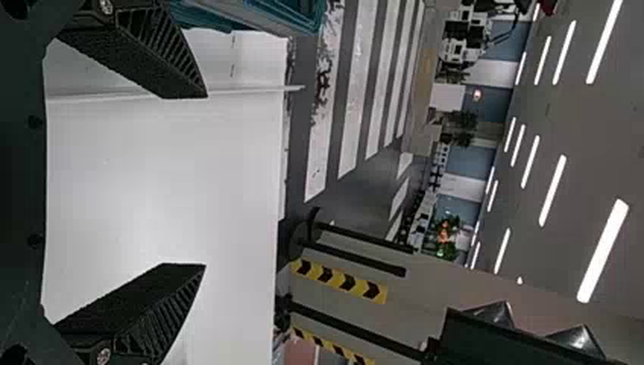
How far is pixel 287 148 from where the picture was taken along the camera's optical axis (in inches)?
87.08

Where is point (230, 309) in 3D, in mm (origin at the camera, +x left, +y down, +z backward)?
(158, 220, -562)

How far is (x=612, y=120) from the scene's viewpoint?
394.8cm

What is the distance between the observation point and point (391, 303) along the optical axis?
239.8 centimetres

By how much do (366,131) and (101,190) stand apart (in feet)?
12.237

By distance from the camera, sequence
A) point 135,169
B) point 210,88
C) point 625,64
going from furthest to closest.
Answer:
point 625,64 → point 210,88 → point 135,169

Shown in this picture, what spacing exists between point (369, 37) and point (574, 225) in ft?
11.957

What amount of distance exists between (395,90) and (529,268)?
12.903ft

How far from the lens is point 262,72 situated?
0.485m

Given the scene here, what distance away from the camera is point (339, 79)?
2.767 m

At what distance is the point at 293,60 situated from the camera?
2.030m

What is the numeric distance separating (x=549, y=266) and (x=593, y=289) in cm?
155.8

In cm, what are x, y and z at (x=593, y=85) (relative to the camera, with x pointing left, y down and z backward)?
(-403.5, -141.7, -485.9)

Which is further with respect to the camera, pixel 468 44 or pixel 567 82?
pixel 468 44

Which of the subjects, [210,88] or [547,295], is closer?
[210,88]

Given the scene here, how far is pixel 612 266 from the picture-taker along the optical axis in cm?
316.5

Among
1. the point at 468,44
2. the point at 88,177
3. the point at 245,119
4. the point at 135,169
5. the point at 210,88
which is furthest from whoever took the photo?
the point at 468,44

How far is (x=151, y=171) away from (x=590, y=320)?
308.7 cm

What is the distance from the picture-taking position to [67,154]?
27.5 cm

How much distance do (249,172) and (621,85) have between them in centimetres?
516.8

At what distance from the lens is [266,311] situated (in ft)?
2.267

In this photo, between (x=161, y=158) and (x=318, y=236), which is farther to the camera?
(x=318, y=236)

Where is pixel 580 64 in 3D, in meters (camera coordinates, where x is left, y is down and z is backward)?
(-4.498, -2.024, -5.671)
